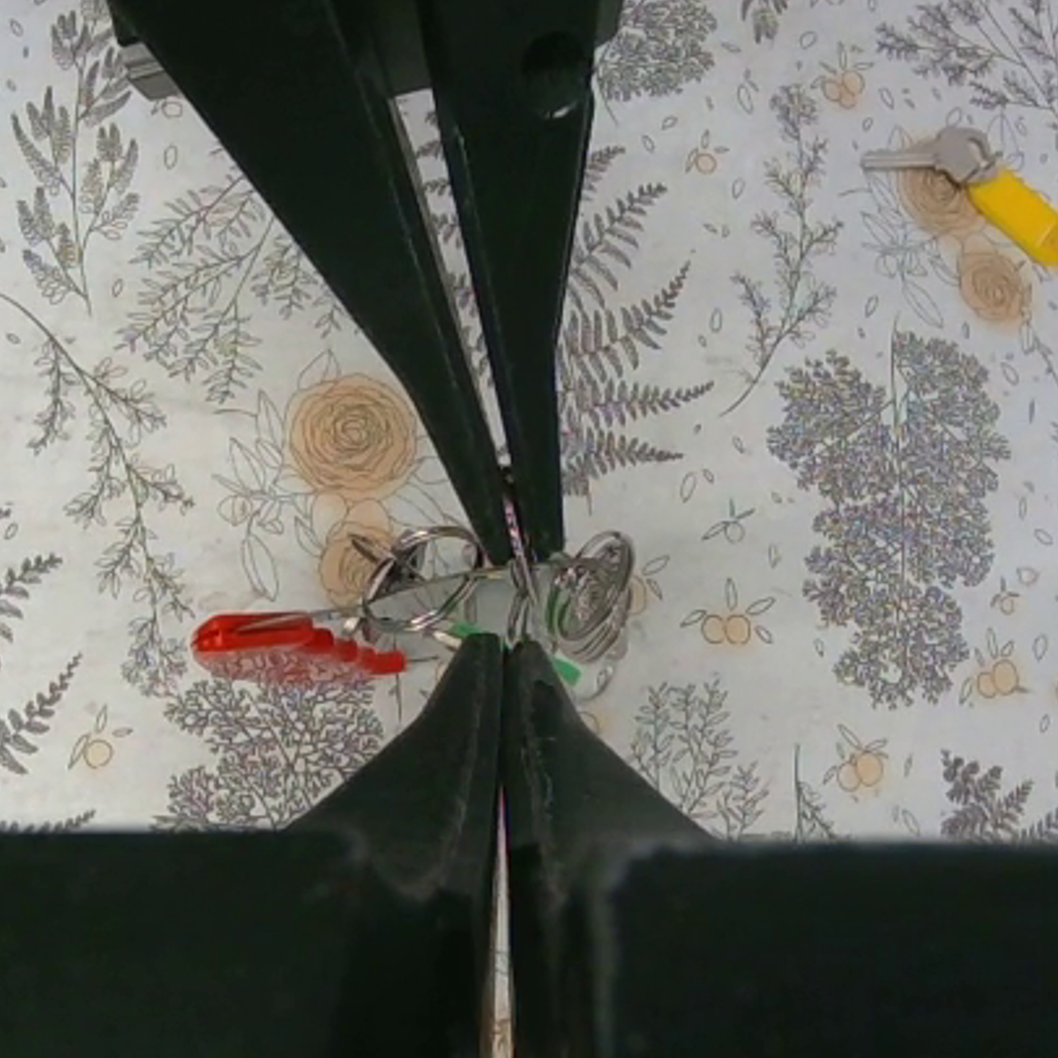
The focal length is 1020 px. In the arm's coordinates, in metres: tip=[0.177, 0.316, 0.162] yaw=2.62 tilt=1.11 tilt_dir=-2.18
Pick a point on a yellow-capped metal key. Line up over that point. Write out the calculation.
Yellow-capped metal key: at (960, 149)
Spot straight below the gripper: (412, 721)
Gap right in the picture ≈ 0.194 m
Gap up in the picture ≈ 0.208 m
Picture right, in the arm's axes = (cos(yaw), sin(yaw)) = (cos(2.62), sin(2.62)) = (-0.867, 0.498)
Picture up, in the arm's axes = (-sin(yaw), cos(yaw)) = (-0.498, -0.867)
Move = gap right × picture right + gap up × picture up = 0.194 × (-0.867, 0.498) + 0.208 × (-0.498, -0.867) = (-0.272, -0.084) m
New position = tip + move = (0.177, 0.316) + (-0.272, -0.084) = (-0.095, 0.232) m
Length of the move = √((-0.272)² + (-0.084)²) = 0.285 m
Lined up to begin with (within 0.02 m)? 0.285 ≥ 0.02, so no
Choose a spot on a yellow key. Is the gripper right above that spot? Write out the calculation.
Yellow key: at (1007, 201)
Spot straight below the gripper: (412, 721)
Gap right in the picture ≈ 0.211 m
Gap up in the picture ≈ 0.189 m
Picture right, in the arm's axes = (cos(yaw), sin(yaw)) = (cos(2.62), sin(2.62)) = (-0.867, 0.498)
Picture up, in the arm's axes = (-sin(yaw), cos(yaw)) = (-0.498, -0.867)
Move = gap right × picture right + gap up × picture up = 0.211 × (-0.867, 0.498) + 0.189 × (-0.498, -0.867) = (-0.277, -0.059) m
New position = tip + move = (0.177, 0.316) + (-0.277, -0.059) = (-0.100, 0.257) m
Length of the move = √((-0.277)² + (-0.059)²) = 0.283 m
Lined up (within 0.02 m)? 0.283 ≥ 0.02, so no
